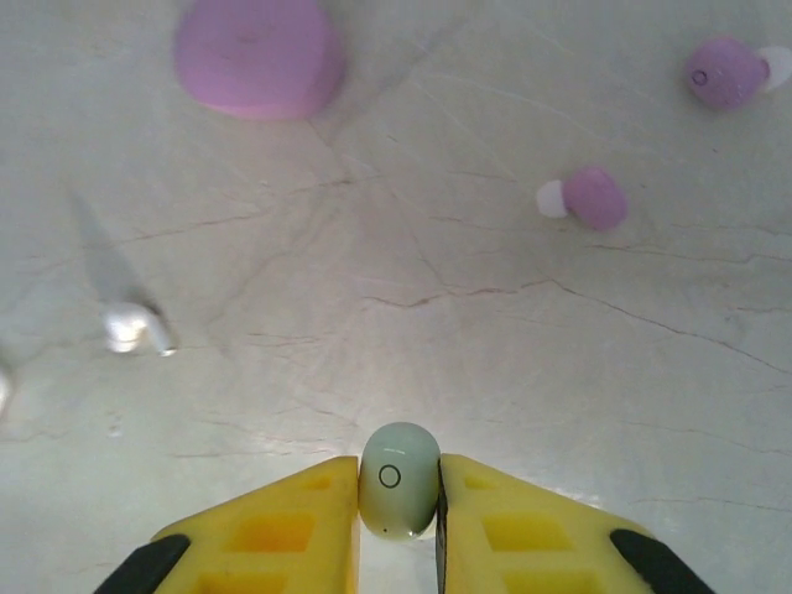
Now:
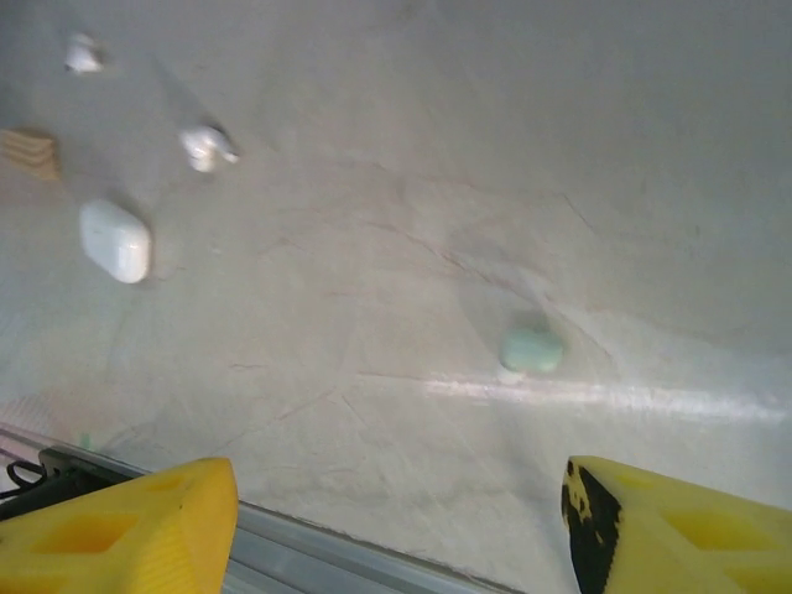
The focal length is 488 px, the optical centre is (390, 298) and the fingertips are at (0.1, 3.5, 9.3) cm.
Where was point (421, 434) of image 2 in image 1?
out of view
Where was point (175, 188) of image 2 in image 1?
[67, 345]
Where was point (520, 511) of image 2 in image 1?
out of view
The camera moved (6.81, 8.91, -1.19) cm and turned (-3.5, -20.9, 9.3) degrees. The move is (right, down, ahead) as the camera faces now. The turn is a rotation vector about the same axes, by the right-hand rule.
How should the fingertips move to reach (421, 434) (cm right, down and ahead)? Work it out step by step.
Match in image 1: out of view, so can't triangulate
Depth: about 21.6 cm
Right of the camera = (x - centre x) * depth / focal length = (421 - 390) * 21.6 / 488 = 1.4 cm
Down from the camera = (y - centre y) * depth / focal length = (434 - 298) * 21.6 / 488 = 6.0 cm
Offset = (right, down, depth) - fingertips = (1.4, 6.0, 21.6) - (0.1, 3.5, 9.3) = (1.3, 2.5, 12.3) cm
Would closing now pinch that exact spot? no
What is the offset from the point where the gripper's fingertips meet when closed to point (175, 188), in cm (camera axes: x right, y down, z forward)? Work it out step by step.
Match in image 1: (67, 345)
Lens distortion: small
Corrected for the turn = (67, 345) rotated by (3.5, 20.9, -9.3) degrees = (289, 341)
Disparity in y = 341 - 188 = 153 px
Pixels from centre = 341 - 298 = 43 px
Depth = (focal length * move down - pixels from centre * move ahead) / disparity = (488 * 8.91 - 43 * (-1.19)) / 153 = (4348.08 - (-51.17)) / 153 = 4399.25 / 153 = 28.8 cm
Right of the camera: about -12.8 cm
Down from the camera: about -6.6 cm
Offset = (right, down, depth) - fingertips = (-12.8, -6.6, 28.8) - (0.1, 3.5, 9.3) = (-12.9, -10.1, 19.5) cm
Would closing now pinch that exact spot? no
